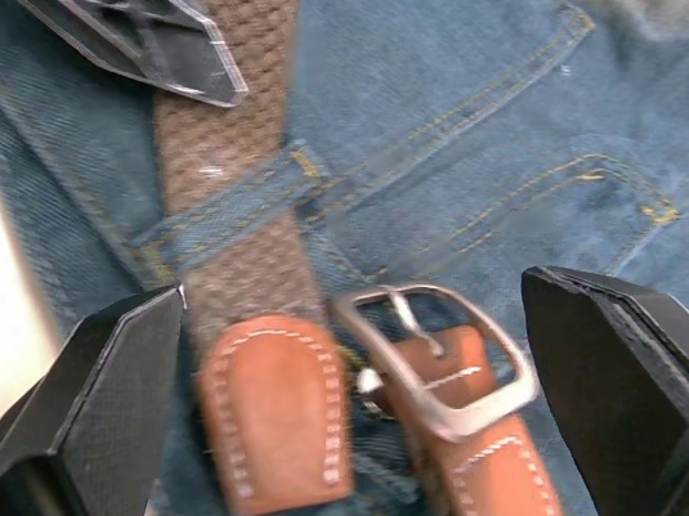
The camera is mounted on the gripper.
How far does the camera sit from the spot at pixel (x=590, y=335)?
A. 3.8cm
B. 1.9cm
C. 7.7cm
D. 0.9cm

C

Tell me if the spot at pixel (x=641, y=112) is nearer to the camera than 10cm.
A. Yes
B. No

B

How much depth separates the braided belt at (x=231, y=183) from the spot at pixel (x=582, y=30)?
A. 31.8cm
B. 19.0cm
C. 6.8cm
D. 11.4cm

D

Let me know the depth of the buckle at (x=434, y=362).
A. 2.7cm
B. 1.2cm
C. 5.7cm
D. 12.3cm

D

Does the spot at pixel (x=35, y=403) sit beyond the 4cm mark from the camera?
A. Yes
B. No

A

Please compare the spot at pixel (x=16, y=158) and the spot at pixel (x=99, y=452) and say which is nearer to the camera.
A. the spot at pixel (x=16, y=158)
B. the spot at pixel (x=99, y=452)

B

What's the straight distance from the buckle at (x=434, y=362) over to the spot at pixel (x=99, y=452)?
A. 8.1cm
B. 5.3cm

A

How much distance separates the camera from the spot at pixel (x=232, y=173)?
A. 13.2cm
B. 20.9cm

A

